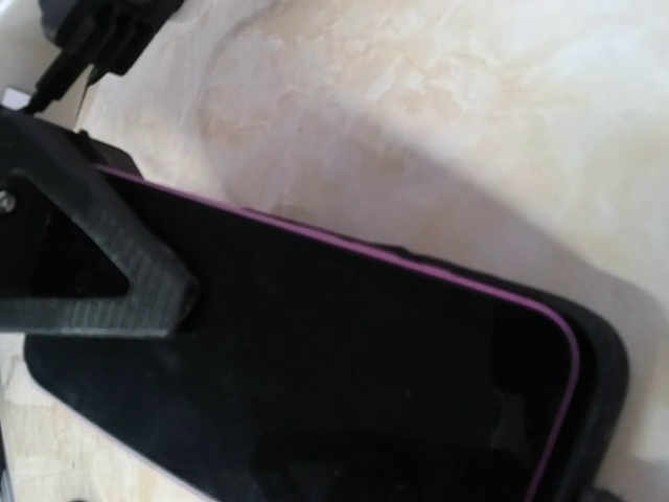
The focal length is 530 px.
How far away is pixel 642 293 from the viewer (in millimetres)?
97

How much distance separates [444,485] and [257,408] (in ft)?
0.146

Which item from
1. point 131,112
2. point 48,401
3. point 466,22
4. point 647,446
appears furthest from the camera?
point 48,401

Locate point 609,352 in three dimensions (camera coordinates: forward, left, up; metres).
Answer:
(0.093, -0.053, -0.019)

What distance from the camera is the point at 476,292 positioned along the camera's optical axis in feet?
0.342

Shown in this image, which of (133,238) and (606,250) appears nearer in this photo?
(606,250)

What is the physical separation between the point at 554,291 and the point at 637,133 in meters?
0.039

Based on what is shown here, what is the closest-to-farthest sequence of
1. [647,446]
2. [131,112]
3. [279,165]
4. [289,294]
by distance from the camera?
[647,446]
[289,294]
[279,165]
[131,112]

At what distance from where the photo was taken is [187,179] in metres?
0.257

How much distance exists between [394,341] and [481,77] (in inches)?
3.00

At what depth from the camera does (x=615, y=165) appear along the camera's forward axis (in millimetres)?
106

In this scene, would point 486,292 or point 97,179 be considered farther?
point 97,179

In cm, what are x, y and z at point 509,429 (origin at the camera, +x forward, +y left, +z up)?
(9.7, -3.5, -3.4)

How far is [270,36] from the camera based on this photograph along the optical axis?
22.7cm

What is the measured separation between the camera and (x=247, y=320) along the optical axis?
0.401ft

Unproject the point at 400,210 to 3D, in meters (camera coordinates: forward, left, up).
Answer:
(0.150, -0.020, 0.011)

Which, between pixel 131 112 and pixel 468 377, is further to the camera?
pixel 131 112

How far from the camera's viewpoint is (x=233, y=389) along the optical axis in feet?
0.397

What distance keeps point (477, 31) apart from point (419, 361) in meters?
0.094

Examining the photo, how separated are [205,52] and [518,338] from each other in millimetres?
240

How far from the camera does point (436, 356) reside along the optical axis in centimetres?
10.5

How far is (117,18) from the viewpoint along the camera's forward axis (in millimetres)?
156

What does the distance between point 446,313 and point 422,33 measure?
95mm
